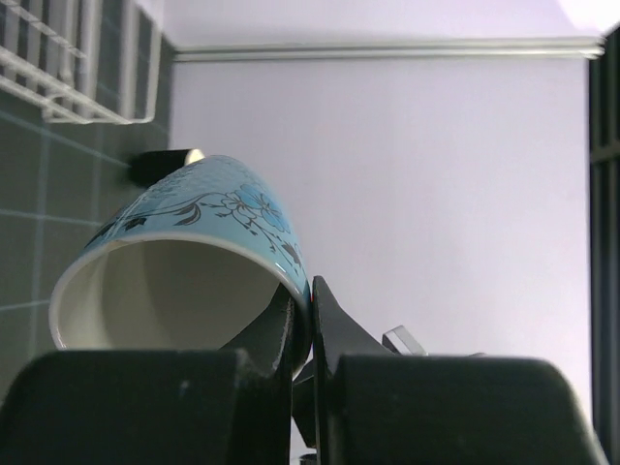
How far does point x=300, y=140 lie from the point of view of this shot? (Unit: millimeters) 884 millimeters
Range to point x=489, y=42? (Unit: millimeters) 838 millimeters
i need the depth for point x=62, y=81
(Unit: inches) 20.0 inches
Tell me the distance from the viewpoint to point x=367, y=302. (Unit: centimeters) 85.8 centimeters
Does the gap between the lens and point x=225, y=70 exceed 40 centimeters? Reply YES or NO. YES
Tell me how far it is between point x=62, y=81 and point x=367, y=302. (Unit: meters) 0.683 meters
